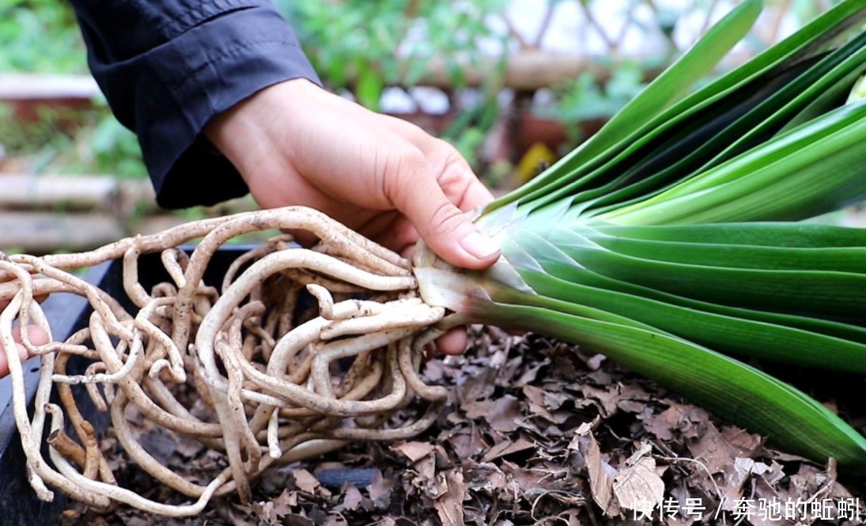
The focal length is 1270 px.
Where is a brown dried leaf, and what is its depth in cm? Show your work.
Position in the image: (598, 471)
Edges: (586, 432), (608, 510)
Apparent size = √((608 − 586)² + (510 − 432)²) = 81 px
Physical size ≈ 4.2 cm
Distance from the camera = focal length × physical size ÷ apparent size = 1270 × 4.2 ÷ 81 = 65.9 cm
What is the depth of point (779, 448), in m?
0.69
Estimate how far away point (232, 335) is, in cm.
70.8
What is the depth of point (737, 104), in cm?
75.9
